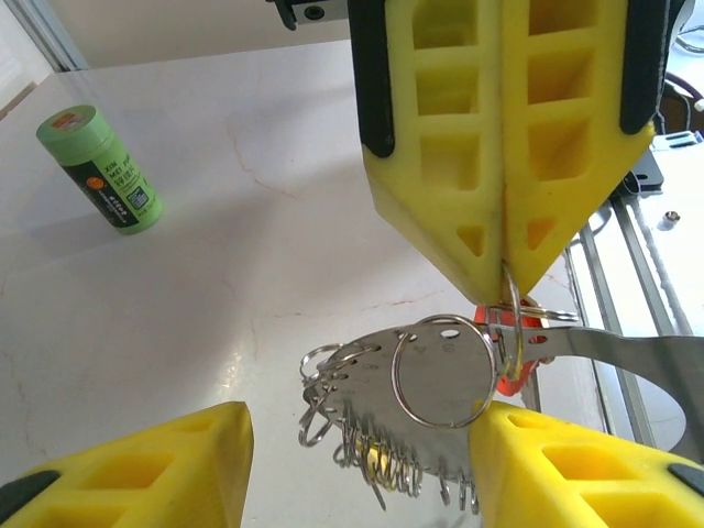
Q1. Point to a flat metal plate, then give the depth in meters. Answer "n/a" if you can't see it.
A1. (x=380, y=380), 0.104 meters

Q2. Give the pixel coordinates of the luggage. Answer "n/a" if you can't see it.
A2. n/a

